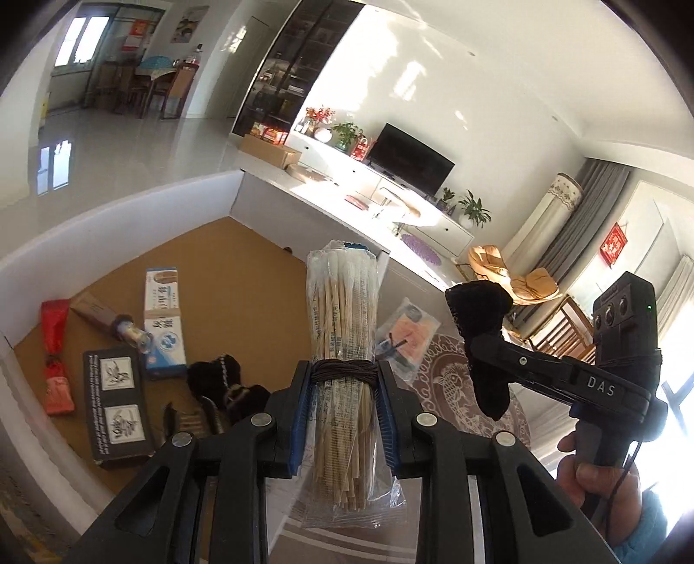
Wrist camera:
In terms of distance to the camera, between point (x=539, y=338) and point (x=355, y=133) the larger belongs to point (x=355, y=133).
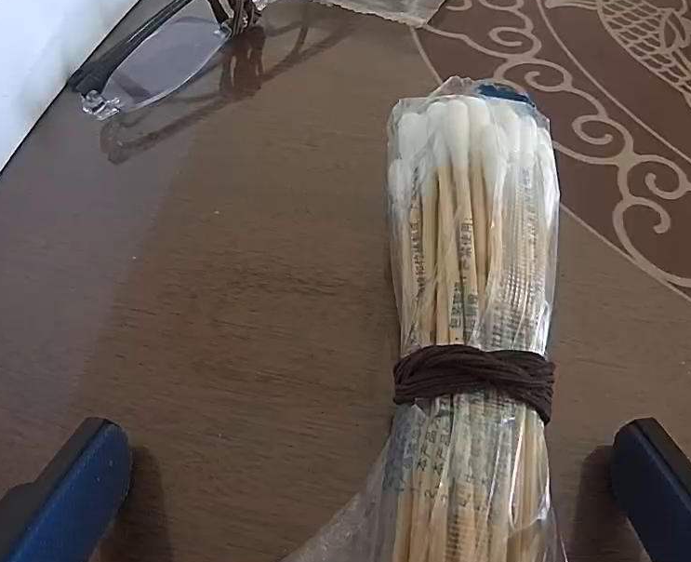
In terms of distance to the camera, between point (x=112, y=292) and point (x=50, y=9) the larger belongs to point (x=50, y=9).
